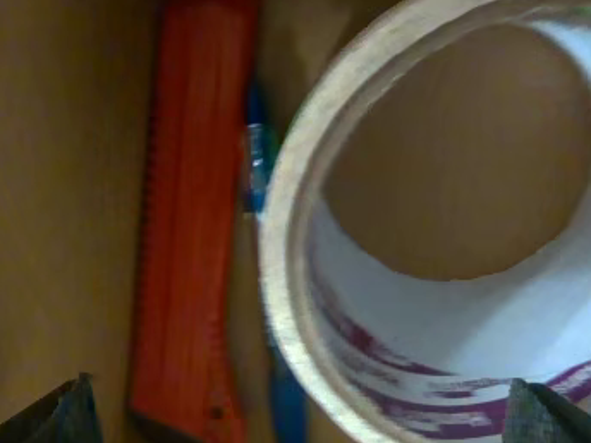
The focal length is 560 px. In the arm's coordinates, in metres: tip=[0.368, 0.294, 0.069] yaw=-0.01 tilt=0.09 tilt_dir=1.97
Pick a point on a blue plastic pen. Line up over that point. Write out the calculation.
Blue plastic pen: at (287, 395)
Where the gripper would land: (317, 244)
Gap right in the image ~ -0.008 m
Gap up in the image ~ -0.055 m
Image right, in the arm's axes = (cos(yaw), sin(yaw)) = (cos(-0.01), sin(-0.01)) = (1.000, -0.010)
Image up, in the arm's axes = (-sin(yaw), cos(yaw)) = (0.010, 1.000)
Move = gap right * image right + gap up * image up = -0.008 * (1.000, -0.010) + (-0.055) * (0.010, 1.000) = (-0.009, -0.055) m
Target = tip + move = (0.368, 0.294) + (-0.009, -0.055) = (0.359, 0.239) m
Distance to move = sqrt((-0.009)**2 + (-0.055)**2) = 0.056 m
Lined up to begin with (within 0.02 m)? 0.056 >= 0.02, so no
